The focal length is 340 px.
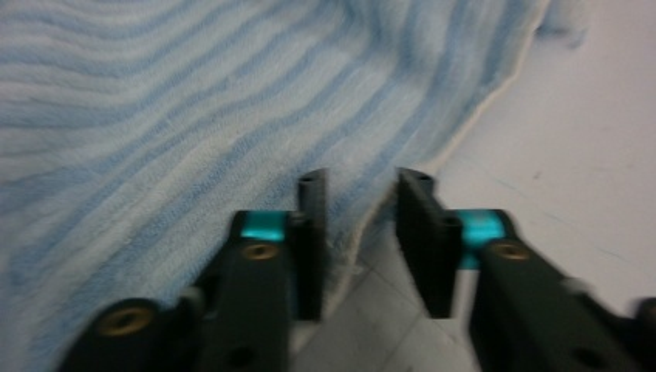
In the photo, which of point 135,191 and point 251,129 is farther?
point 251,129

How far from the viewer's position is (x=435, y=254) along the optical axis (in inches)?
2.86

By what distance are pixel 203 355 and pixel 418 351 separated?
7.1cm

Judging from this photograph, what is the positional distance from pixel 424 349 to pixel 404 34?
0.129 metres

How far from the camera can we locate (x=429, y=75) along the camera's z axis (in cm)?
14.9

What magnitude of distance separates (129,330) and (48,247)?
0.063 meters

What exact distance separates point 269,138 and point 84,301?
7.4 centimetres

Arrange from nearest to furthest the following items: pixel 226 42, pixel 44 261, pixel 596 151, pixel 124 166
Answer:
1. pixel 44 261
2. pixel 124 166
3. pixel 596 151
4. pixel 226 42

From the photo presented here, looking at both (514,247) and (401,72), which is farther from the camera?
(401,72)

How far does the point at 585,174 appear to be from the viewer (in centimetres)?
13.1

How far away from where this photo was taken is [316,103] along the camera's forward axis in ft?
0.457

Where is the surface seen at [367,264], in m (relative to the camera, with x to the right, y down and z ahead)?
(0.012, 0.024, 0.104)

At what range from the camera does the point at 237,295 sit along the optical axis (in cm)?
5.7

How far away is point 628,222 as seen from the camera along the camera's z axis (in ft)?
0.397

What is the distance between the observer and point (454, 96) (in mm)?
143

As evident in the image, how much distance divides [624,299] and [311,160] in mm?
110

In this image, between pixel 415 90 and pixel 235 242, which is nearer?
pixel 235 242

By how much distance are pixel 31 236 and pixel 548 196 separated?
0.558ft

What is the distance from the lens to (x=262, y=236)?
2.94 inches

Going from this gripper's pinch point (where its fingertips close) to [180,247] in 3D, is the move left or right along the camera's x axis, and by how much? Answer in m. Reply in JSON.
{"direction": "left", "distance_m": 0.051}

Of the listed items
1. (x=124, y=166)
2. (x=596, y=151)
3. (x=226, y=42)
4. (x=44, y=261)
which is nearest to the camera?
(x=44, y=261)

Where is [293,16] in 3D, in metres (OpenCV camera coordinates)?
(-0.018, -0.086, 0.171)

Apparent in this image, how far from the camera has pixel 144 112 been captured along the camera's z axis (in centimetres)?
13.6

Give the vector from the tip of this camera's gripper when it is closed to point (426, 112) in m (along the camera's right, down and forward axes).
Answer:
(0.032, -0.037, 0.027)

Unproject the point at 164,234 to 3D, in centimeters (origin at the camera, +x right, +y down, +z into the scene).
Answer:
(-4.7, 1.4, 9.7)

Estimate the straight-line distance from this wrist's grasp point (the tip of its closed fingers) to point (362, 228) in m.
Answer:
0.017

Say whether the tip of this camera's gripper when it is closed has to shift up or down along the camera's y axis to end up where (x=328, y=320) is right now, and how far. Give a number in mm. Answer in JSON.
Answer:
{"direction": "down", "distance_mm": 33}
